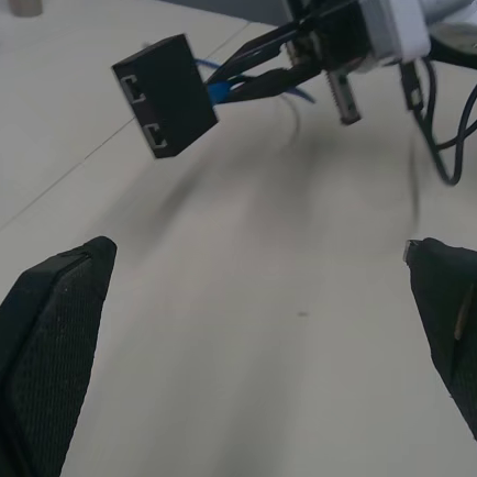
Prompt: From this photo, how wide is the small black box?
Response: approximately 5.0 cm

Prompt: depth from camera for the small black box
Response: approximately 26.5 cm

